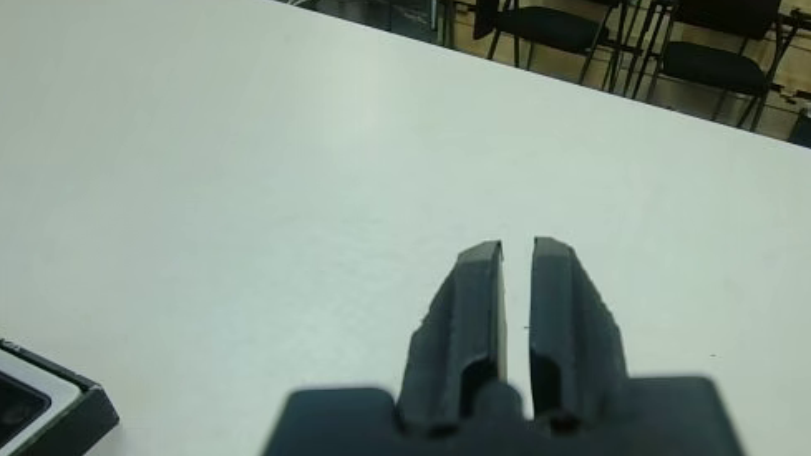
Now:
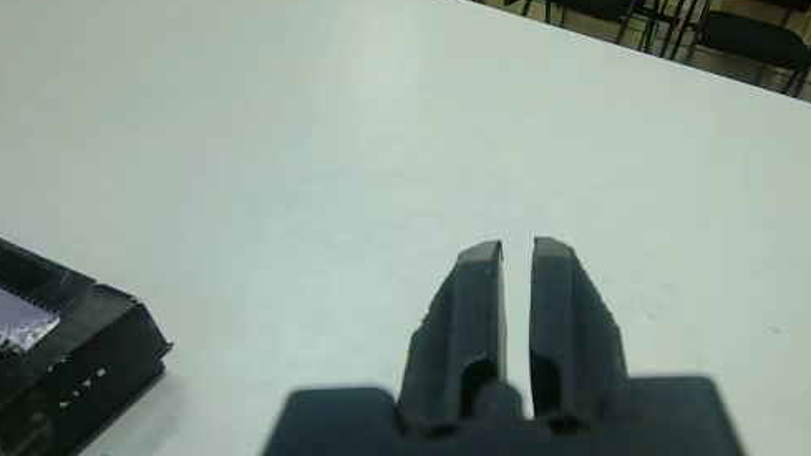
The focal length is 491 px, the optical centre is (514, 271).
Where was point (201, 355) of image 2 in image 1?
[159, 404]
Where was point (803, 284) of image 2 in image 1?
[745, 307]
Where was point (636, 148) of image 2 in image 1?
[589, 182]
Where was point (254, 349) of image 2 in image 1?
[211, 395]
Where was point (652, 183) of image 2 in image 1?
[604, 215]
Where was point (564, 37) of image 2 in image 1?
[528, 79]
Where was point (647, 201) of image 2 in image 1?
[599, 233]
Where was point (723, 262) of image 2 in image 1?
[670, 290]
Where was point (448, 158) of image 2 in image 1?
[407, 198]
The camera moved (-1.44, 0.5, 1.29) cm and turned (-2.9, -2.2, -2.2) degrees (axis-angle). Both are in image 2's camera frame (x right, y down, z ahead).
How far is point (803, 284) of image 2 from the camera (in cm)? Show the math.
Match in image 1: (745, 307)
Lens distortion: small
Without the rotation = (745, 307) rotated by (2.9, 2.2, 2.2) degrees = (767, 292)
Disparity in x = 767 - 803 = -36 px
Pixels from centre = 767 - 514 = 253 px
Depth = (focal length * move right - pixels from centre * move ahead) / disparity = (491 * (-1.44) - 253 * 1.29) / (-36) = (-707.04 - 326.37) / (-36) = -1033.41 / (-36) = 28.7 cm
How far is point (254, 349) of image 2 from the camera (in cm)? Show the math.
Match in image 1: (211, 395)
Lens distortion: small
Without the rotation = (211, 395) rotated by (2.9, 2.2, 2.2) degrees = (236, 355)
Disparity in x = 236 - 254 = -18 px
Pixels from centre = 236 - 514 = -278 px
Depth = (focal length * move right - pixels from centre * move ahead) / disparity = (491 * (-1.44) - (-278) * 1.29) / (-18) = (-707.04 - (-358.62)) / (-18) = -348.42 / (-18) = 19.4 cm
